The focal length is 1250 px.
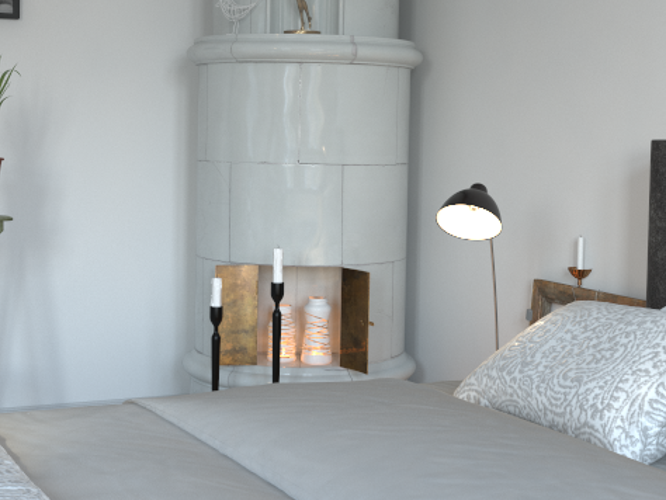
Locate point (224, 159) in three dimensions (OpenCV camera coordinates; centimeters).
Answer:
(-34, -29, 392)

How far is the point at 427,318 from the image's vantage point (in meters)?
4.29

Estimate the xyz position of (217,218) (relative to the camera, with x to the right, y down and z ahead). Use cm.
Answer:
(-37, -10, 396)

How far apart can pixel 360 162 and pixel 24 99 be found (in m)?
1.19

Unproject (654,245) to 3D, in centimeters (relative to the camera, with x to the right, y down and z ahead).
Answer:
(76, -1, 298)

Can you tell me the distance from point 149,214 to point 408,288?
3.12ft

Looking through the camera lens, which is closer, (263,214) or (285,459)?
(285,459)

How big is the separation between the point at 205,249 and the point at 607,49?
143 centimetres

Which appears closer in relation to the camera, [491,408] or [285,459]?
[285,459]

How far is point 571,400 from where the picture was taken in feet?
6.88

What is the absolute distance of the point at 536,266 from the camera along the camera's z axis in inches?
146

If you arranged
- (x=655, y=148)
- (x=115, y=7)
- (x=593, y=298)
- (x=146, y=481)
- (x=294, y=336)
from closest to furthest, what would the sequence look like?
1. (x=146, y=481)
2. (x=655, y=148)
3. (x=593, y=298)
4. (x=294, y=336)
5. (x=115, y=7)

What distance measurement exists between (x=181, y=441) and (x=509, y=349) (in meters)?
0.65

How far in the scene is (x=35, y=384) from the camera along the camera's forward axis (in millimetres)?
4290

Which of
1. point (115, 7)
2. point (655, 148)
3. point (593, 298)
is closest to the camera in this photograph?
point (655, 148)

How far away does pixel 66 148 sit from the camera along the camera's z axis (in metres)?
4.25

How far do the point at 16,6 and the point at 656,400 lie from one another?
281cm

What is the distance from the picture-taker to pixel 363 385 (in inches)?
92.5

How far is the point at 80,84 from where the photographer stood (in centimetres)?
425

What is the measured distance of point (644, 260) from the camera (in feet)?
10.7

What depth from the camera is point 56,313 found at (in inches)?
169

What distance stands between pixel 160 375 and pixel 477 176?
54.1 inches

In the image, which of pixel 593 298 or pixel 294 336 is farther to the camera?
pixel 294 336
